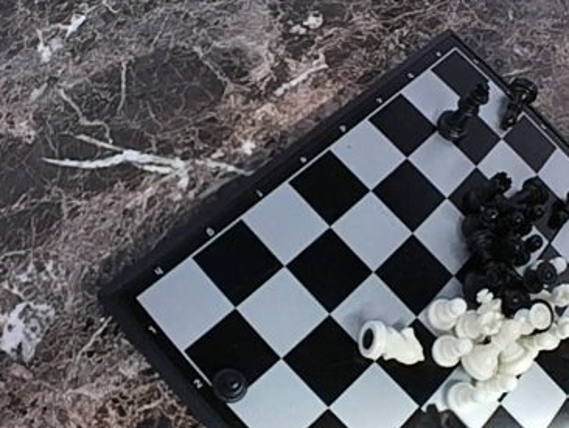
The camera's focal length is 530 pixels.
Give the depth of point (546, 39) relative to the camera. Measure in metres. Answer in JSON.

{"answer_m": 0.382}

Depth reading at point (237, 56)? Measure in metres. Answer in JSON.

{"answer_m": 0.320}

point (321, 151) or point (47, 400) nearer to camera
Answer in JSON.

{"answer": "point (47, 400)"}

